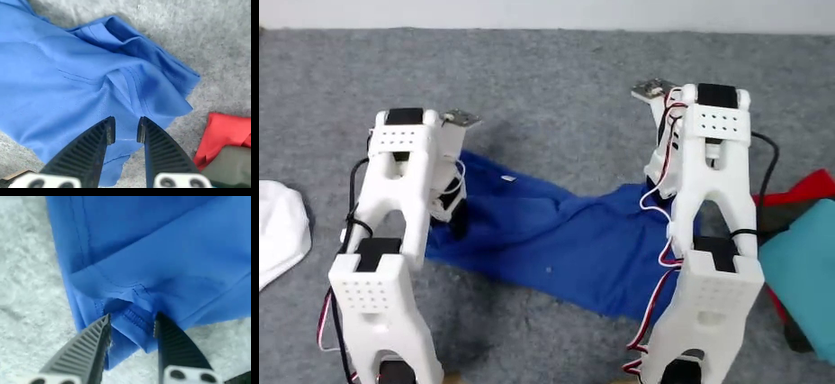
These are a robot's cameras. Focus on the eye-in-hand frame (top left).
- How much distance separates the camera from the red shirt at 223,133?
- 16.5 centimeters
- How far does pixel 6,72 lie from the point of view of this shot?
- 15.7 centimeters
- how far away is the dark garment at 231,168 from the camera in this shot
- 15.9 centimeters
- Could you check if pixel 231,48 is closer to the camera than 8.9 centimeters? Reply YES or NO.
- NO
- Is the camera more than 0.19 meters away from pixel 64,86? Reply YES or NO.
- NO
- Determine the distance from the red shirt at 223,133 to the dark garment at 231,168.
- 3.1 centimeters
